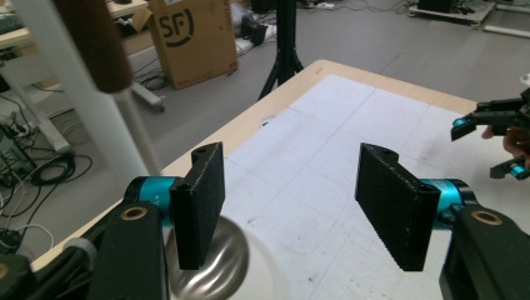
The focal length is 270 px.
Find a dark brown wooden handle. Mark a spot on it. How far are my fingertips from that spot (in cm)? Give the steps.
Where the fingertips would meet: pixel (288, 168), depth ≈ 11.4 cm
Dark brown wooden handle: pixel (85, 15), depth ≈ 9.2 cm
Ahead = object depth − fingertip depth = 9.2 − 11.4 = -2.2 cm
Right of the fingertips ≈ -7.1 cm
Down from the fingertips ≈ -5.4 cm
Total distance = √(ahead² + right² + down²) = √((-2.2)² + (-7.1)² + (-5.4)²) = 9.2 cm
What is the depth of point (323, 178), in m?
0.47
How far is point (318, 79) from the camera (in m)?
0.75
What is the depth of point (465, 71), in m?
1.99
